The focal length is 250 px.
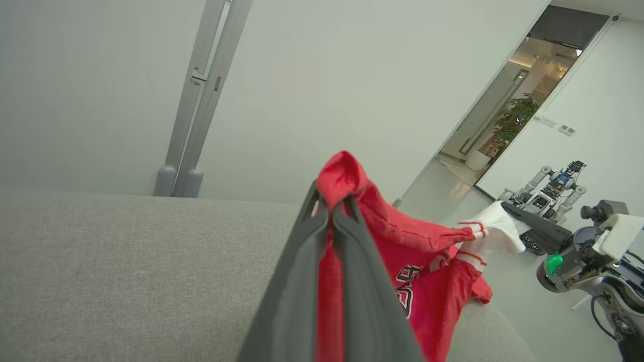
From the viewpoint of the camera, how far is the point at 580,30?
314.0 cm

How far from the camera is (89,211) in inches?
11.67

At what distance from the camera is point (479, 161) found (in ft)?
14.090

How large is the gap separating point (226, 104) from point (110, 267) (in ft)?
1.457

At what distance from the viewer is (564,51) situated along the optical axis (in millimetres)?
3432

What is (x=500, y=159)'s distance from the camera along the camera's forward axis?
3.831m

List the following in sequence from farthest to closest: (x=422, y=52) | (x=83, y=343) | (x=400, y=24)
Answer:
(x=422, y=52), (x=400, y=24), (x=83, y=343)

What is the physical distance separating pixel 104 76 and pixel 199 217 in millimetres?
361

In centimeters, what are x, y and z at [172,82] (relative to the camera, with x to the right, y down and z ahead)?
(-32.0, -19.6, 52.2)

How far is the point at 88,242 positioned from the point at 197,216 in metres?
0.131

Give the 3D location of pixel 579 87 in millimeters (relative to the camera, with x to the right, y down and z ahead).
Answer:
(3429, -1130, 3072)

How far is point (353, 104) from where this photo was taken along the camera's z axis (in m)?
0.776

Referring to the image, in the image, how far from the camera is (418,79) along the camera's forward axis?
2.738ft

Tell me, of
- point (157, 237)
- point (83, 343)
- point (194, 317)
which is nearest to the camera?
point (83, 343)

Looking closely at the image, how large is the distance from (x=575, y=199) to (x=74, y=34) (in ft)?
13.771

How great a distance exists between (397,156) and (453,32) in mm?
482

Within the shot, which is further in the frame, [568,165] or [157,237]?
[568,165]

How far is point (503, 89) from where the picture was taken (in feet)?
13.236

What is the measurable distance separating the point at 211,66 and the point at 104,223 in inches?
15.29

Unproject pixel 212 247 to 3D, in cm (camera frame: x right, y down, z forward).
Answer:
(-14.8, 10.1, 33.2)

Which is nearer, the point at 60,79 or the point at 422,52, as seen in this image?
the point at 60,79

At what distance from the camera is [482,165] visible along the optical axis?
428.4 cm

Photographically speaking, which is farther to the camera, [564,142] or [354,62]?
[564,142]
